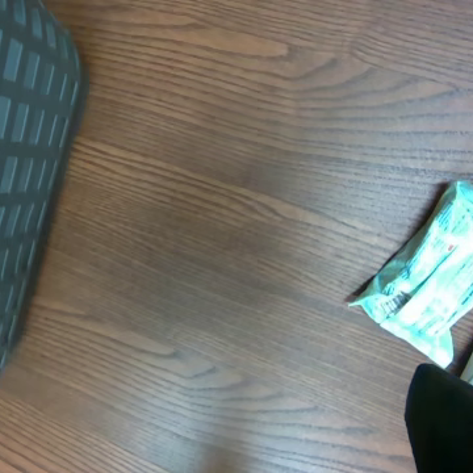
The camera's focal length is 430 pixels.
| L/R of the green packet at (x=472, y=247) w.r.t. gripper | right |
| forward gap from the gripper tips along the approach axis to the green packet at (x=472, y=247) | 20.5 cm |
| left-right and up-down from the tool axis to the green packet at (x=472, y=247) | right: 21.8 cm, down: 7.0 cm |
